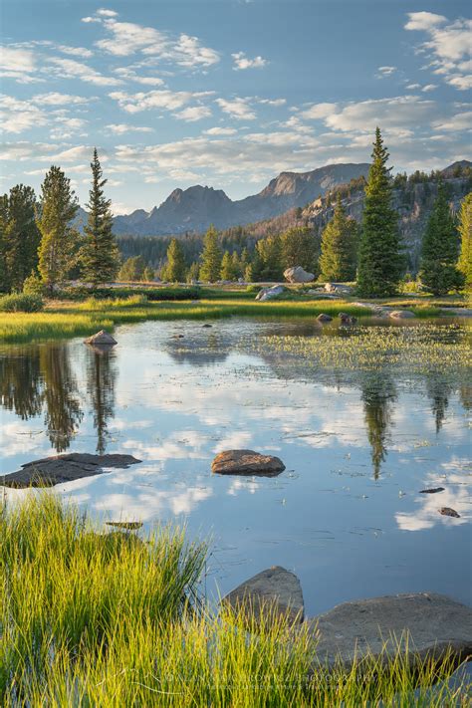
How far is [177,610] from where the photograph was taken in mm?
5520

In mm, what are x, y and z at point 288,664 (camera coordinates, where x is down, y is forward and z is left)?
(1999, 4090, -336)

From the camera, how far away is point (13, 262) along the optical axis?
63844mm

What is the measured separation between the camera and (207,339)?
31594 millimetres

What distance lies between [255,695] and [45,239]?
54.1 meters

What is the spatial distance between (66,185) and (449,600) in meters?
56.8

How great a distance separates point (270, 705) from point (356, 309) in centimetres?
4372

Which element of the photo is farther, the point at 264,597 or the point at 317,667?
the point at 264,597

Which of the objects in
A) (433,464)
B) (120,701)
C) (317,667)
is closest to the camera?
(120,701)

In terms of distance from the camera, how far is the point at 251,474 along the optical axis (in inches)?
389

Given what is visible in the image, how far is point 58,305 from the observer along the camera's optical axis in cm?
4859

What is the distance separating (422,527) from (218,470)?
11.2 feet

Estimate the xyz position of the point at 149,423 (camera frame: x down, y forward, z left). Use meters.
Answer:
(1.49, 13.60, 1.84)

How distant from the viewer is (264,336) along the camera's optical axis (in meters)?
32.9

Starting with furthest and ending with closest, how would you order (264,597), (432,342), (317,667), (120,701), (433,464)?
(432,342)
(433,464)
(264,597)
(317,667)
(120,701)

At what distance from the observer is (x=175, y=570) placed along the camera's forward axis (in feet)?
19.0

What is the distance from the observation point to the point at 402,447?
11.2 m

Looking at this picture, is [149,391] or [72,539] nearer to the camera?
[72,539]

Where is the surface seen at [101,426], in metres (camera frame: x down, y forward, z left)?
(1.54, 13.44, 2.85)

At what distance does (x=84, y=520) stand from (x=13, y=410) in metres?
8.44

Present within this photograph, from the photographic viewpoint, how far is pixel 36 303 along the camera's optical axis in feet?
143

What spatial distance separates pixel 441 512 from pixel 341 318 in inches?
1329

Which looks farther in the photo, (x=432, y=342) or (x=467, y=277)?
(x=467, y=277)
